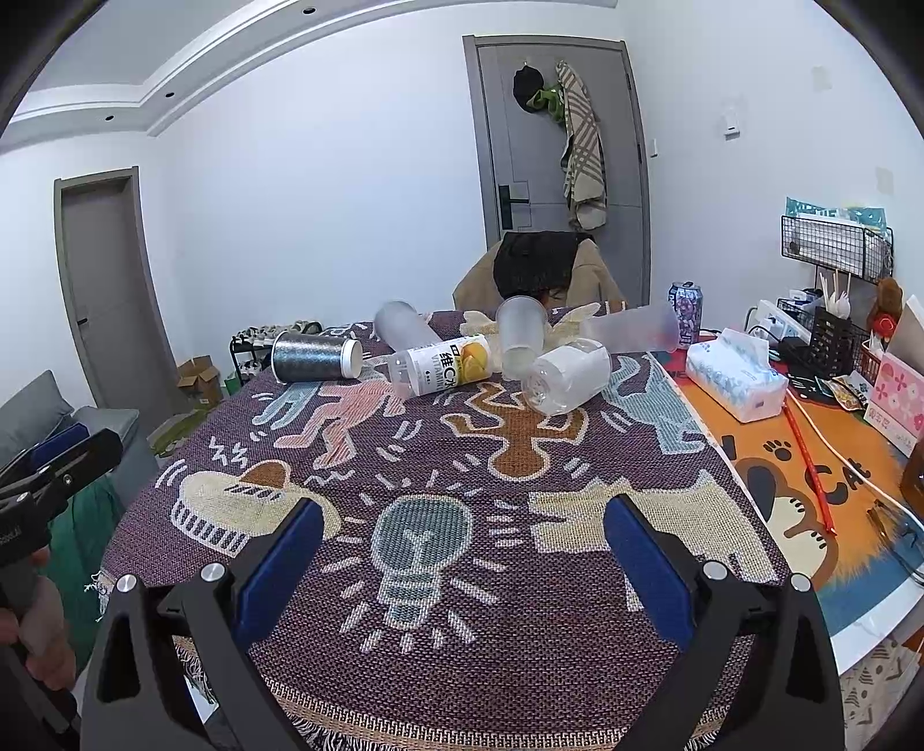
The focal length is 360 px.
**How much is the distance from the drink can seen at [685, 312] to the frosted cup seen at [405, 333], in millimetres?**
473 millimetres.

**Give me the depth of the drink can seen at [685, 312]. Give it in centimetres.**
49.9 centimetres.

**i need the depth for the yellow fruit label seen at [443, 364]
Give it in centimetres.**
44.2 centimetres.

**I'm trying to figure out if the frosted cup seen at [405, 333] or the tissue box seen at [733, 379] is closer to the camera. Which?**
The tissue box.

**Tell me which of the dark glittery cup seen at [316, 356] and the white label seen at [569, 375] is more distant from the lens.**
The dark glittery cup.

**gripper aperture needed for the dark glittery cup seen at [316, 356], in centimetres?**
7.5 centimetres.

